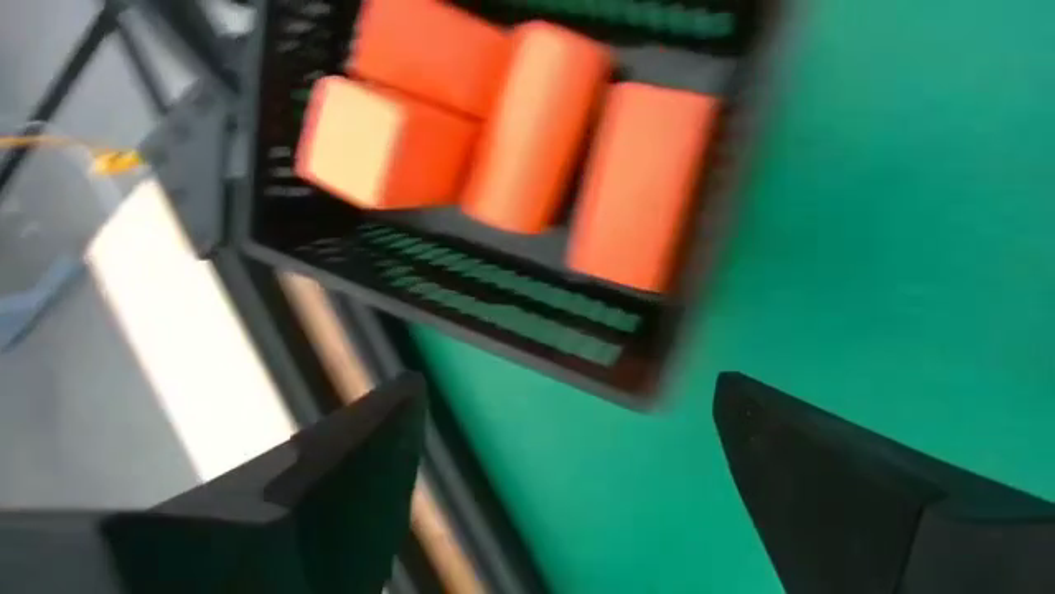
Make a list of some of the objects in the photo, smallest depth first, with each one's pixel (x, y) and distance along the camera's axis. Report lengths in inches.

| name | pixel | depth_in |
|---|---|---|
| orange block | [645, 160] | 5.8 |
| orange block | [370, 147] | 6.0 |
| orange block | [445, 55] | 6.5 |
| orange block | [523, 169] | 6.6 |
| black plastic crate | [515, 297] | 7.3 |

